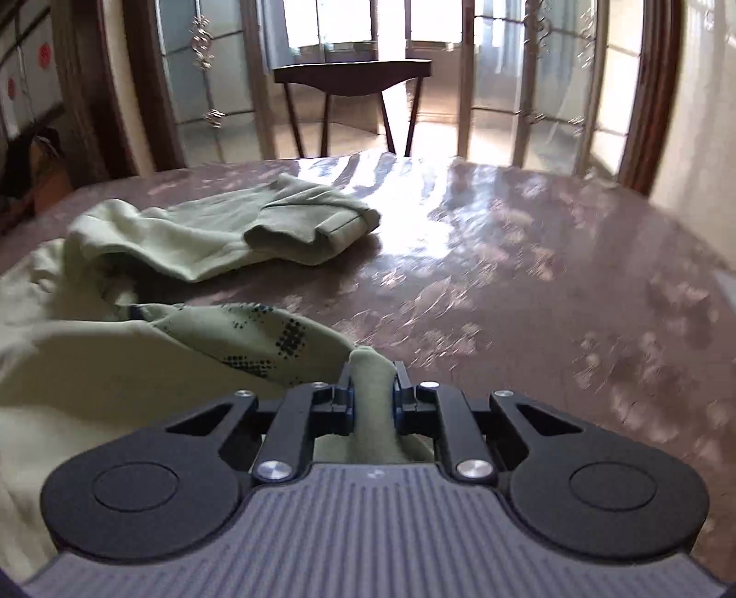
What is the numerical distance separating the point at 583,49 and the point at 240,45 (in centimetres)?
214.5

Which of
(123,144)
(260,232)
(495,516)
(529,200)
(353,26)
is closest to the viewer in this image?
(495,516)

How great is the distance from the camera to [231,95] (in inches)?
76.44

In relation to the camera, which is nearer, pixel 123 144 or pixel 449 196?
pixel 449 196

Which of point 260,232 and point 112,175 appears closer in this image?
point 260,232

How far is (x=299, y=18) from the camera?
238.1 centimetres

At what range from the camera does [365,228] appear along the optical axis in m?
0.268

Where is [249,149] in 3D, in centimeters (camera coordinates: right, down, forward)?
(-91.2, -104.6, 223.4)

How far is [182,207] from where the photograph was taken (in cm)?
35.4

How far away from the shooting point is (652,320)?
19.7 centimetres

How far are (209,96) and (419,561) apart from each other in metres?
2.657

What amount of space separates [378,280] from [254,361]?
0.116m

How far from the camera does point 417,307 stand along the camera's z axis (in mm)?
219

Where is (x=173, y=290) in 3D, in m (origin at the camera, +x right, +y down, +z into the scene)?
(-0.161, -0.002, 0.242)

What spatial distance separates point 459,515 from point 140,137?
288.6 cm

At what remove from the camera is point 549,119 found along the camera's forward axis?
173.6 centimetres

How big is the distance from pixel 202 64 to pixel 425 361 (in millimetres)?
2574

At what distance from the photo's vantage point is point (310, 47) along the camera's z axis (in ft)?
8.556

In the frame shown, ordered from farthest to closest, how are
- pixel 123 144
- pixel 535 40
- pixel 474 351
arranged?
pixel 123 144 → pixel 535 40 → pixel 474 351

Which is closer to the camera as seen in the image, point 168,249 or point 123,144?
point 168,249

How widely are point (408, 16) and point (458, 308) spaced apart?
10.921 ft

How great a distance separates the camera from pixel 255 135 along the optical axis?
214.9 cm

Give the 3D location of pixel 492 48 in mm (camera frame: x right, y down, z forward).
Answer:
(681, -1417, 1526)
